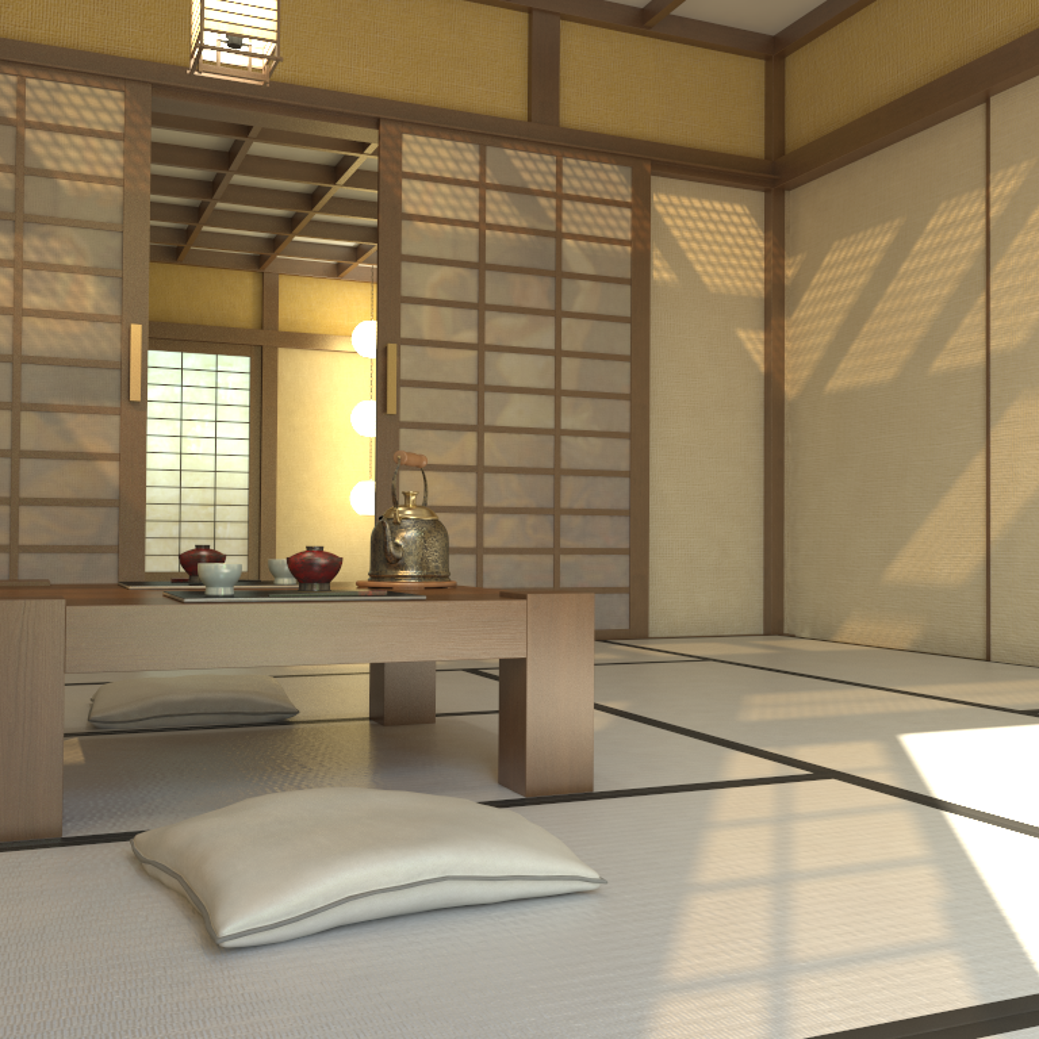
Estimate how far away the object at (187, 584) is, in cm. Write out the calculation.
Edge pixels: (119, 585), (298, 586)
True size ≈ 38.9 cm
Apparent size = √((298 − 119)² + (586 − 585)²) = 179 px
Focal length ≈ 1200 px
Depth = focal length × true size ÷ apparent size = 1200 × 38.9 ÷ 179 = 260.8 cm
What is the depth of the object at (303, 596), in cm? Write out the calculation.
Edge pixels: (168, 598), (425, 595)
True size ≈ 45.1 cm
Apparent size = √((425 − 168)² + (598 − 595)²) = 257 px
Depth = focal length × true size ÷ apparent size = 1200 × 45.1 ÷ 257 = 210.6 cm
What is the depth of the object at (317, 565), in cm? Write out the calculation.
Edge pixels: (286, 562), (342, 562)
True size ≈ 10.0 cm
Apparent size = 342 − 286 = 56 px
Depth = focal length × true size ÷ apparent size = 1200 × 10.0 ÷ 56 = 214.3 cm
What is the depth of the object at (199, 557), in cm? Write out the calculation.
Edge pixels: (185, 571), (224, 553)
True size ≈ 9.3 cm
Apparent size = √((224 − 185)² + (571 − 553)²) = 43 px
Depth = focal length × true size ÷ apparent size = 1200 × 9.3 ÷ 43 = 259.5 cm
